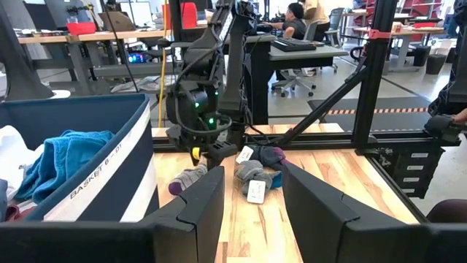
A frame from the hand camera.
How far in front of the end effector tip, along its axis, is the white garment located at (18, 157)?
Roughly 19.9 centimeters.
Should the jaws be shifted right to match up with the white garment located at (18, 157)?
No.
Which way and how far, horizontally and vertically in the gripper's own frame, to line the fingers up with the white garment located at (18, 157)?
31.5 centimeters to the left; 8.8 centimeters down.
